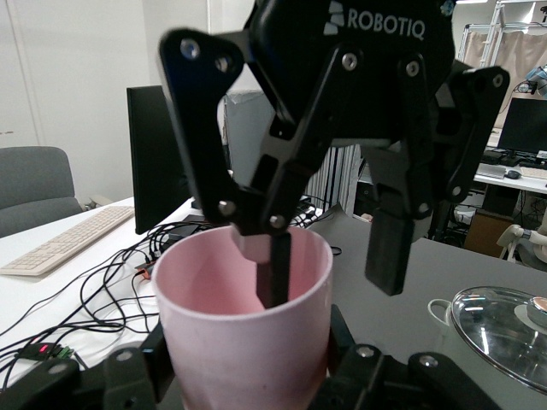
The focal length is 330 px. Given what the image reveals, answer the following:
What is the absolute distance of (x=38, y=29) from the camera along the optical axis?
1.858 m

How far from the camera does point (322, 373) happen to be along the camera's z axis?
0.388 ft

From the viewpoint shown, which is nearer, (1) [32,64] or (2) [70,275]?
(2) [70,275]

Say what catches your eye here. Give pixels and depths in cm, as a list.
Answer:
- cup (244, 341): 9.1 cm

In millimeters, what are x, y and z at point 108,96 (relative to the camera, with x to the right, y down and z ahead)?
(-1151, -768, 2260)

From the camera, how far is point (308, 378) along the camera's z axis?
109 millimetres

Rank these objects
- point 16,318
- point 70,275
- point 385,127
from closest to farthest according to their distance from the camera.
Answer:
point 385,127 < point 16,318 < point 70,275

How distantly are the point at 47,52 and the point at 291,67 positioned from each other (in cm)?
241.2

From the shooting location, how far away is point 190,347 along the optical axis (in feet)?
0.322

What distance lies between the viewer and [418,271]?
0.919 metres

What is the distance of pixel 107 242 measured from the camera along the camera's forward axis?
1.003 meters

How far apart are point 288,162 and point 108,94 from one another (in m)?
2.552

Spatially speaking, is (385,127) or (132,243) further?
(132,243)

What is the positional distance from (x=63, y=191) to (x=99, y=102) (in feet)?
2.852

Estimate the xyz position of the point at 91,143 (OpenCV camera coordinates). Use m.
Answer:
(-1.258, -0.447, 2.243)

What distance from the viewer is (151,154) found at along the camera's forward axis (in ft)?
2.417

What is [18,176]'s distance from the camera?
4.901ft

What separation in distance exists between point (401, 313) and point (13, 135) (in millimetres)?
2227
